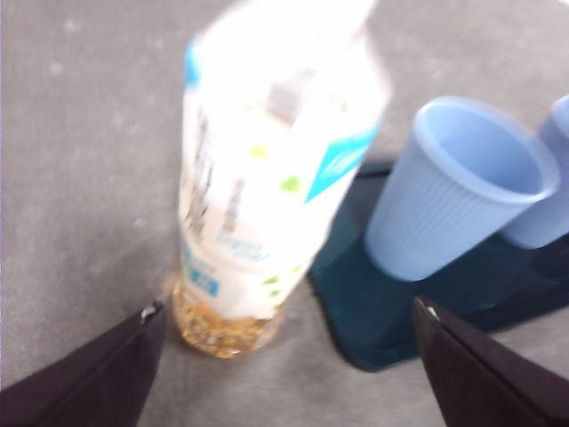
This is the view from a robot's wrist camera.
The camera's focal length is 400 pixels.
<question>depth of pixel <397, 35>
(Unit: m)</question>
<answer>0.556</answer>
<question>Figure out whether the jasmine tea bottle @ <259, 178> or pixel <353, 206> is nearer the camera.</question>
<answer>jasmine tea bottle @ <259, 178></answer>
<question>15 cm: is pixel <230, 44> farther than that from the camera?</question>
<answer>no</answer>
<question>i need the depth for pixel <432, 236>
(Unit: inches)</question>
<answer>9.6</answer>
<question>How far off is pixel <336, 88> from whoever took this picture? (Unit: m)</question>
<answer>0.113</answer>
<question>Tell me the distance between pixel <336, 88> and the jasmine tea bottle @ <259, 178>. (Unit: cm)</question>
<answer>3.3</answer>
